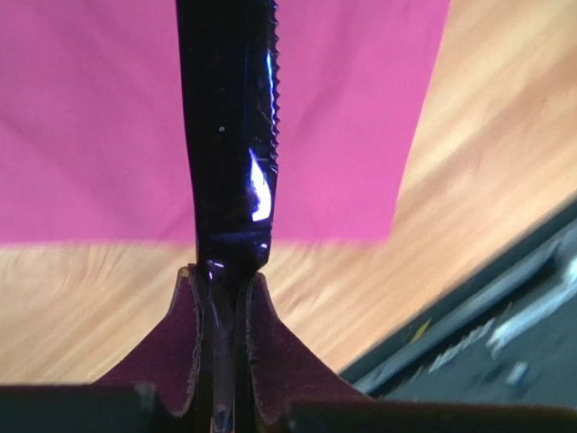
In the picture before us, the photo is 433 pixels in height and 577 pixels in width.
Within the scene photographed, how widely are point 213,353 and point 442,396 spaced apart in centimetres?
29.3

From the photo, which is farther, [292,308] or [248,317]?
[292,308]

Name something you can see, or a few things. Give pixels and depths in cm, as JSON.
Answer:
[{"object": "serrated dark-purple knife", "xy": [228, 96], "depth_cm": 10.9}]

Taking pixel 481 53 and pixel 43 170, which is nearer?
pixel 43 170

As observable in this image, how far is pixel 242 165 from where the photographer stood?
118 millimetres

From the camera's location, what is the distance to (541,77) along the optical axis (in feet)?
0.815

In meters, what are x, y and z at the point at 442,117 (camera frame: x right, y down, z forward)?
(0.067, -0.043, 0.246)

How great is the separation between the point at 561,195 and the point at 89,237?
23.1 cm

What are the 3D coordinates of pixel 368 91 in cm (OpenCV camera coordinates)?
(3.2, -5.2, 22.8)

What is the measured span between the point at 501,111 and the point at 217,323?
19.6 cm

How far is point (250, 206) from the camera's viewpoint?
123mm

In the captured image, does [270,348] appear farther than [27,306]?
No

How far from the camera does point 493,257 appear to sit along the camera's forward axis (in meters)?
0.299

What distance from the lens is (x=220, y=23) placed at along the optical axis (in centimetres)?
10.2

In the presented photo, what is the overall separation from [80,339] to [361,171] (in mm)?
157

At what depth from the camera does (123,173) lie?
0.218 meters

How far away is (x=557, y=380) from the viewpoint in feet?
1.180

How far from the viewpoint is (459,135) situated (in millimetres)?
253
